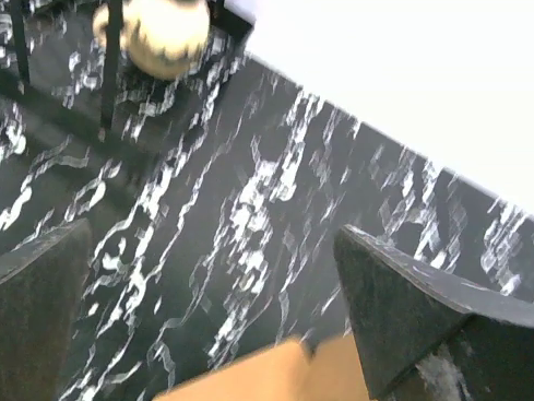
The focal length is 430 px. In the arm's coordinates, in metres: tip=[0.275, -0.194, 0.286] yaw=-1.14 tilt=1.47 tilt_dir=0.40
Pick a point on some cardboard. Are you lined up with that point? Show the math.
Cardboard: pixel (280, 393)
Spot straight below the gripper: (118, 374)
Error right in the image ≈ 0.151 m
Error up in the image ≈ -0.009 m
Image right, in the arm's axes = (cos(yaw), sin(yaw)) = (cos(-1.14), sin(-1.14)) = (0.418, -0.909)
Image up, in the arm's axes = (-sin(yaw), cos(yaw)) = (0.909, 0.418)
Move = error right * image right + error up * image up = 0.151 * (0.418, -0.909) + (-0.009) * (0.909, 0.418) = (0.055, -0.141) m
Target = tip + move = (0.275, -0.194) + (0.055, -0.141) = (0.330, -0.335) m
Length of the move = sqrt(0.055^2 + (-0.141)^2) = 0.151 m
Lined up (within 0.02 m)? 0.151 >= 0.02, so no
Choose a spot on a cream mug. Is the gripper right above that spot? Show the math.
Cream mug: pixel (164, 38)
Spot straight below the gripper: (118, 374)
Error right in the image ≈ -0.005 m, after correcting for the viewing angle (in raw pixels, the point is right of the landing spot)
Error up in the image ≈ 0.337 m
Image right, in the arm's axes = (cos(yaw), sin(yaw)) = (cos(-1.14), sin(-1.14)) = (0.418, -0.909)
Image up, in the arm's axes = (-sin(yaw), cos(yaw)) = (0.909, 0.418)
Move = error right * image right + error up * image up = -0.005 * (0.418, -0.909) + 0.337 * (0.909, 0.418) = (0.304, 0.145) m
Target = tip + move = (0.275, -0.194) + (0.304, 0.145) = (0.579, -0.049) m
Length of the move = sqrt(0.304^2 + 0.145^2) = 0.337 m
Lined up (within 0.02 m)? 0.337 >= 0.02, so no
